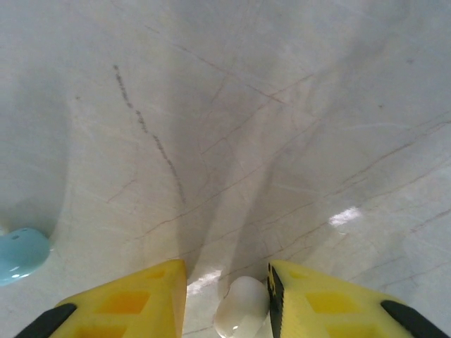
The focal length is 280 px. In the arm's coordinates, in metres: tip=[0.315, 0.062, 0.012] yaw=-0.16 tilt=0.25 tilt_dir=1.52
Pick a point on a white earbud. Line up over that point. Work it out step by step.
White earbud: at (241, 313)
Spot straight below the gripper: (226, 272)
Gap right in the picture ≈ 0.004 m
Gap up in the picture ≈ -0.007 m
Picture right, in the arm's axes = (cos(yaw), sin(yaw)) = (cos(-0.16), sin(-0.16)) = (0.987, -0.159)
Picture up, in the arm's axes = (-sin(yaw), cos(yaw)) = (0.159, 0.987)
Move = gap right · picture right + gap up · picture up = 0.004 · (0.987, -0.159) + (-0.007) · (0.159, 0.987) = (0.003, -0.008) m
Target = tip + move = (0.315, 0.062) + (0.003, -0.008) = (0.318, 0.054) m
Length of the move = √(0.003² + (-0.008)²) = 0.009 m
Lined up already (within 0.02 m)? 0.009 < 0.02, so yes
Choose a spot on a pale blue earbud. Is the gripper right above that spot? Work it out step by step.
Pale blue earbud: at (21, 254)
Spot straight below the gripper: (226, 272)
Gap right in the picture ≈ -0.062 m
Gap up in the picture ≈ 0.012 m
Picture right, in the arm's axes = (cos(yaw), sin(yaw)) = (cos(-0.16), sin(-0.16)) = (0.987, -0.159)
Picture up, in the arm's axes = (-sin(yaw), cos(yaw)) = (0.159, 0.987)
Move = gap right · picture right + gap up · picture up = -0.062 · (0.987, -0.159) + 0.012 · (0.159, 0.987) = (-0.059, 0.022) m
Target = tip + move = (0.315, 0.062) + (-0.059, 0.022) = (0.256, 0.084) m
Length of the move = √((-0.059)² + 0.022²) = 0.063 m
Lined up (within 0.02 m)? 0.063 ≥ 0.02, so no
